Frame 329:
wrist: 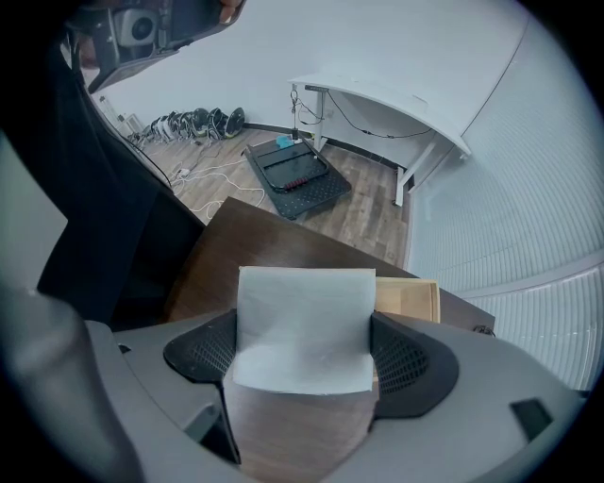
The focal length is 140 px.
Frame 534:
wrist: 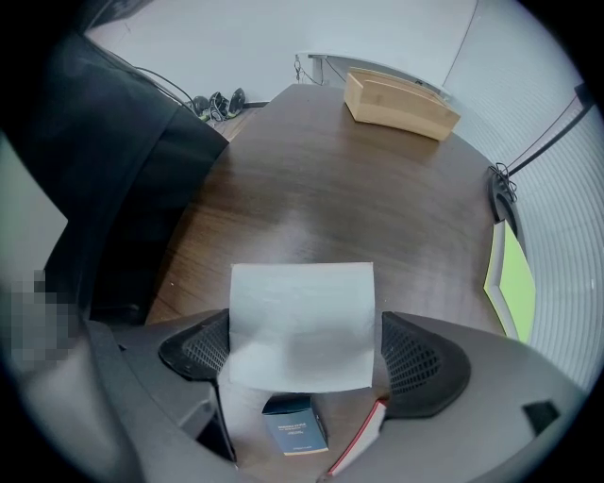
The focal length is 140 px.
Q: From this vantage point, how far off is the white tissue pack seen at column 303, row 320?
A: approximately 7.7 centimeters
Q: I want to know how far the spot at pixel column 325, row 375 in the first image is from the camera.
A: approximately 6.7 centimeters
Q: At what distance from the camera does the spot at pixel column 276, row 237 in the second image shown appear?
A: approximately 15.3 centimeters
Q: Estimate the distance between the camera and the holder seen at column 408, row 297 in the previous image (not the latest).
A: approximately 18.3 centimeters
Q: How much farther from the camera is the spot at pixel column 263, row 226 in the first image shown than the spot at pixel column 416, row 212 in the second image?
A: 9.2 centimeters
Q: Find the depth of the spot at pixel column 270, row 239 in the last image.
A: approximately 15.2 centimeters
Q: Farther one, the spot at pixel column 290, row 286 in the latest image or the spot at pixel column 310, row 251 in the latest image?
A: the spot at pixel column 310, row 251 in the latest image
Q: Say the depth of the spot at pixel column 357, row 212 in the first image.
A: approximately 111.9 centimeters
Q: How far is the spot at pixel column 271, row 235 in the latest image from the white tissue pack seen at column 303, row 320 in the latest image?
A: approximately 9.9 centimeters
